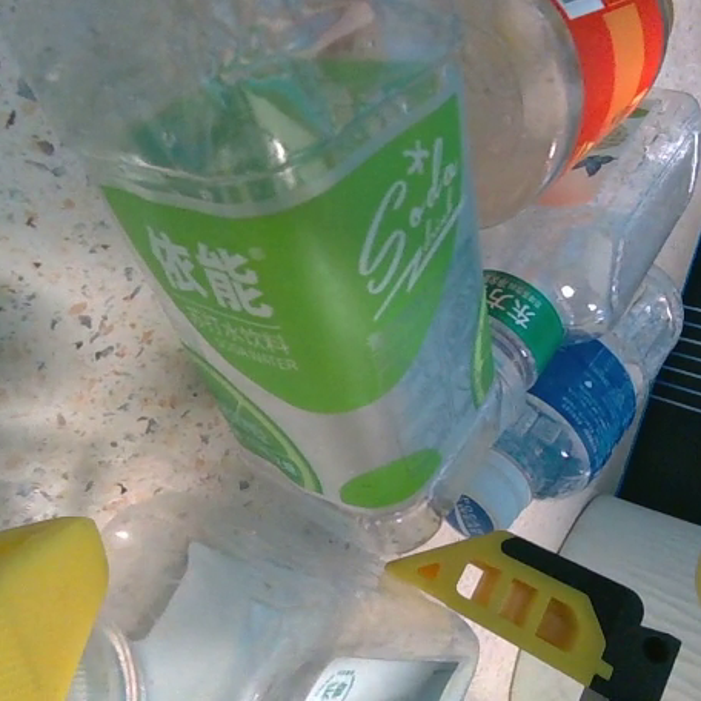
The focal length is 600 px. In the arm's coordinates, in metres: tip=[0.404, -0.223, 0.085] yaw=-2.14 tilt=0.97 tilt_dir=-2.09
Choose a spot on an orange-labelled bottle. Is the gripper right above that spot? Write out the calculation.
Orange-labelled bottle: pixel (606, 42)
Where the gripper would land: (131, 410)
Offset right in the image ~ 0.091 m
Offset up in the image ~ 0.073 m
Image right, in the arm's axes = (cos(yaw), sin(yaw)) = (cos(-2.14), sin(-2.14)) = (-0.539, -0.842)
Image up, in the arm's axes = (-sin(yaw), cos(yaw)) = (0.842, -0.539)
Move = offset right * image right + offset up * image up = 0.091 * (-0.539, -0.842) + 0.073 * (0.842, -0.539) = (0.012, -0.116) m
Target = tip + move = (0.404, -0.223) + (0.012, -0.116) = (0.416, -0.339) m
Distance to move = sqrt(0.012**2 + (-0.116)**2) = 0.117 m
Lined up (within 0.02 m)? 0.117 >= 0.02, so no
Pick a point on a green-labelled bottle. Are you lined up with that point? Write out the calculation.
Green-labelled bottle: pixel (314, 272)
Where the gripper would land: (131, 410)
Offset right in the image ~ 0.002 m
Offset up in the image ~ 0.042 m
Image right, in the arm's axes = (cos(yaw), sin(yaw)) = (cos(-2.14), sin(-2.14)) = (-0.539, -0.842)
Image up, in the arm's axes = (-sin(yaw), cos(yaw)) = (0.842, -0.539)
Move = offset right * image right + offset up * image up = 0.002 * (-0.539, -0.842) + 0.042 * (0.842, -0.539) = (0.034, -0.024) m
Target = tip + move = (0.404, -0.223) + (0.034, -0.024) = (0.438, -0.247) m
Distance to move = sqrt(0.034**2 + (-0.024)**2) = 0.042 m
Lined up (within 0.02 m)? 0.042 >= 0.02, so no
